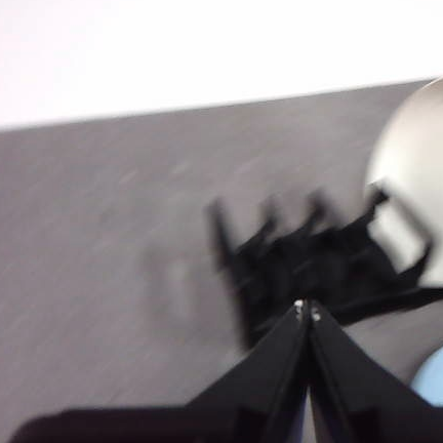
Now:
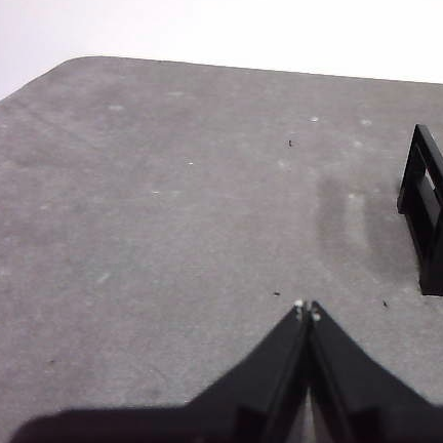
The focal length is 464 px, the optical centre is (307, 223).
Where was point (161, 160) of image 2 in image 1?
out of view
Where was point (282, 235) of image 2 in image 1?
[113, 328]
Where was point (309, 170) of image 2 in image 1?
[131, 243]
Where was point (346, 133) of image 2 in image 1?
[162, 187]
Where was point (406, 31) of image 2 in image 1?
[202, 60]
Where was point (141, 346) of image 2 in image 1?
out of view
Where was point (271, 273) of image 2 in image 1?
[107, 375]
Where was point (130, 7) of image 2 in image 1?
out of view
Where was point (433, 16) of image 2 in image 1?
[223, 44]
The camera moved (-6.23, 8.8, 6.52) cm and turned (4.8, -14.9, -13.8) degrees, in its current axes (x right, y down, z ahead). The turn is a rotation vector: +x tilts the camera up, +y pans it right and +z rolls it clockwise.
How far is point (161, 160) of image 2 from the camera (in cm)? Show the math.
Same point in image 1: out of view, so can't triangulate
Depth ≈ 46.1 cm
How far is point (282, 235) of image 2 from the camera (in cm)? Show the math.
Same point in image 1: (113, 328)
Lens distortion: small
Without the rotation = (113, 328) rotated by (-4.8, 14.9, 13.8) degrees = (218, 327)
Shift in y = 327 - 235 = 92 px
Pixels from centre = 327 - 223 = 104 px
Depth = (focal length · move down - pixels from centre · move ahead) / shift = (464 · 8.8 - 104 · 6.52) / 92 = (4083.2 - 678.08) / 92 = 3405.12 / 92 = 37.0 cm
